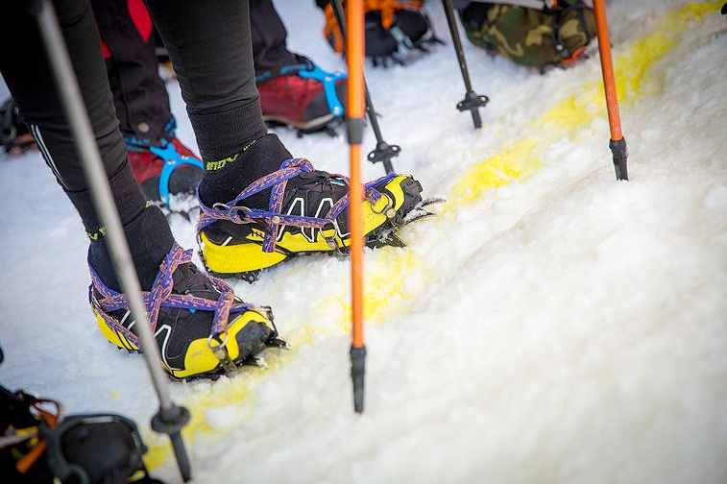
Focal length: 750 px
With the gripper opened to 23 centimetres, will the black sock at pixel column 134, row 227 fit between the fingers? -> Yes
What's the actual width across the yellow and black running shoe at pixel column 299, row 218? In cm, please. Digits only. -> 12.0
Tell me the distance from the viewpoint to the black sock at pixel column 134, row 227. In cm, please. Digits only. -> 87.2
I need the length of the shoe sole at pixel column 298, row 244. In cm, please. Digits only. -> 29.6
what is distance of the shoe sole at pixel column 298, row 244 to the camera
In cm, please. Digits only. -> 97.6
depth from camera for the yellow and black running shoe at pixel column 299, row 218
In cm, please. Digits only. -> 94.1
